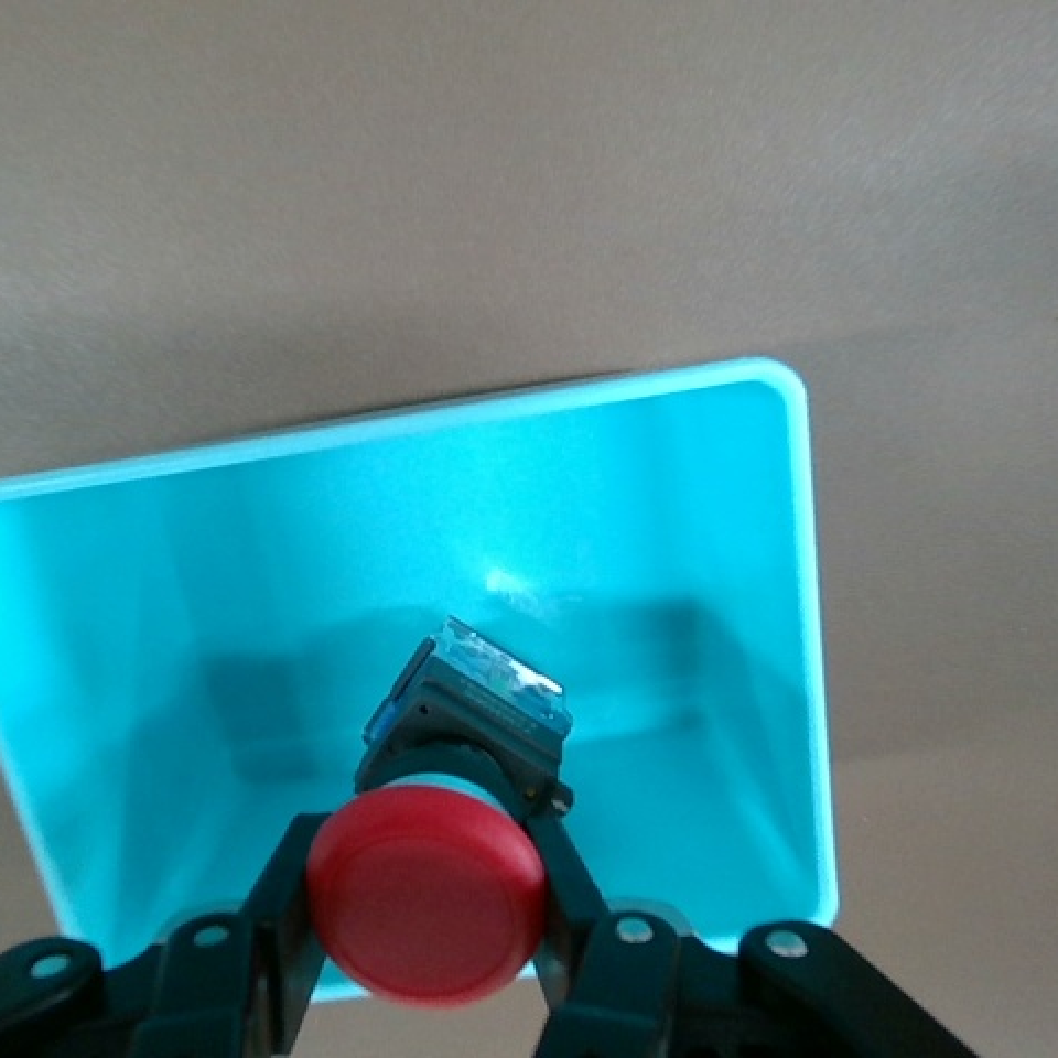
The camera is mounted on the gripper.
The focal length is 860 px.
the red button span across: 3.7 centimeters
